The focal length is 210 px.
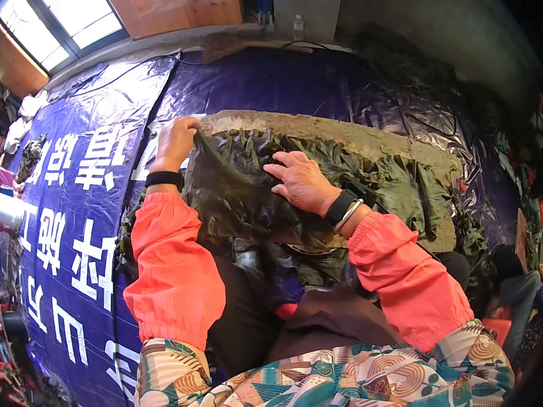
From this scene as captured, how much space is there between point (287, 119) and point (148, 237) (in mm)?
386

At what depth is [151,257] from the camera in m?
0.243

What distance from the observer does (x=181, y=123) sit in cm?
33.5

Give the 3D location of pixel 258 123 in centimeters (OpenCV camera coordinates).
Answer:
(-2.8, -18.5, 45.8)

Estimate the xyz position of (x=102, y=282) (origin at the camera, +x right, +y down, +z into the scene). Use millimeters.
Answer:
(-820, 393, 717)

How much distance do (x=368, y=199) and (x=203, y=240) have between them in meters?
0.578

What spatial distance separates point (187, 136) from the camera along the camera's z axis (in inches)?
13.84

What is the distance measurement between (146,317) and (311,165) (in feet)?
1.160

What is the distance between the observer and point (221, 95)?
1004 millimetres

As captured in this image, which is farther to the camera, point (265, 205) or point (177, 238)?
point (265, 205)

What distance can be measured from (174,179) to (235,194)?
130 millimetres

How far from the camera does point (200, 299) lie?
24.4 cm

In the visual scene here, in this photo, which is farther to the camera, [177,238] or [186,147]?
[186,147]

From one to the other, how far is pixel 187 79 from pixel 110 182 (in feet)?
2.472

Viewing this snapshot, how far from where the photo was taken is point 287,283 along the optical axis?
72.7 centimetres

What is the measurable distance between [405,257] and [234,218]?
1.005 feet

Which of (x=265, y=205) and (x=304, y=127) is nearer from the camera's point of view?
(x=265, y=205)

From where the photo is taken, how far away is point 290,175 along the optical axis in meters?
0.364

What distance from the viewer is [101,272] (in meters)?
0.743

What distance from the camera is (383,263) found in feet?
0.857

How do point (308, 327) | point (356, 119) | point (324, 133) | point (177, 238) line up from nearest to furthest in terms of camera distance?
point (177, 238)
point (308, 327)
point (324, 133)
point (356, 119)

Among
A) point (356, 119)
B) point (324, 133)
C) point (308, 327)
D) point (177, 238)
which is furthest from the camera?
point (356, 119)

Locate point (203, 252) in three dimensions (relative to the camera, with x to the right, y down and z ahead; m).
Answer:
(-0.102, 0.076, 0.301)
